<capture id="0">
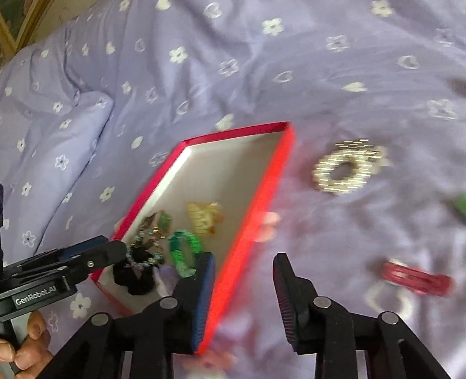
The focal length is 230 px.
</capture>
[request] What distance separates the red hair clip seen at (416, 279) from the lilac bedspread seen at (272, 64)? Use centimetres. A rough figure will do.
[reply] Around 45 cm
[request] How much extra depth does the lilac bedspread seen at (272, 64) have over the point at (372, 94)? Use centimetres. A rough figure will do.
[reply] Around 15 cm
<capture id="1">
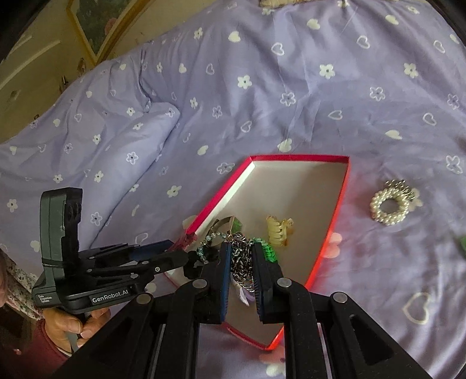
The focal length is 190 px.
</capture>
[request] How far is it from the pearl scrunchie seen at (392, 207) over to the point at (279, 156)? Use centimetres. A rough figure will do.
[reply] Around 22 cm
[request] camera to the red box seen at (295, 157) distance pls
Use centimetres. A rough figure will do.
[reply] Around 32 cm
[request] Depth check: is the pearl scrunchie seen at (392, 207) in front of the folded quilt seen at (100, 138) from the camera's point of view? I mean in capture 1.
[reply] Yes
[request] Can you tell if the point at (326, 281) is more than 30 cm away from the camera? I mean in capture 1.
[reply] No
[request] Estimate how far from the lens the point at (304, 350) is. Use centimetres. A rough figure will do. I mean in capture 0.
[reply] Around 6 cm
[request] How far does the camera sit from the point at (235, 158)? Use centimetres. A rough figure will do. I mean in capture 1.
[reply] Around 44 cm
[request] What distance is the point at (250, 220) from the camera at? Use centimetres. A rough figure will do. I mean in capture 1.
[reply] Around 29 cm
